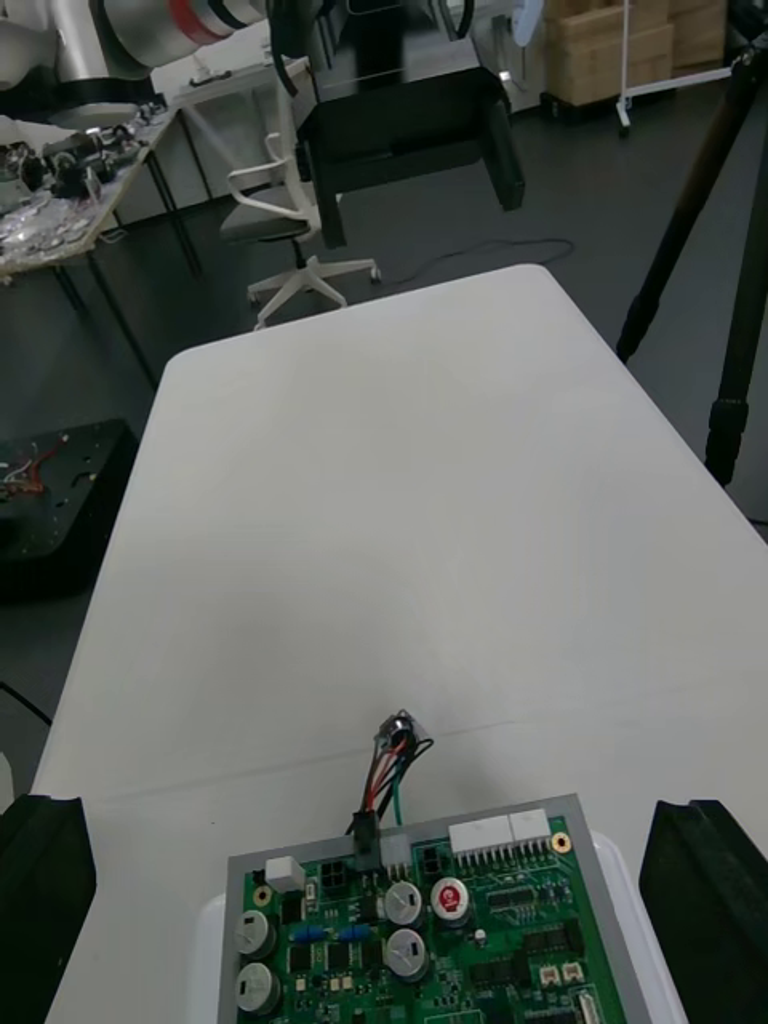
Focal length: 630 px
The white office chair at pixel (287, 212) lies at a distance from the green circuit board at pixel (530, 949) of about 104.7 inches.
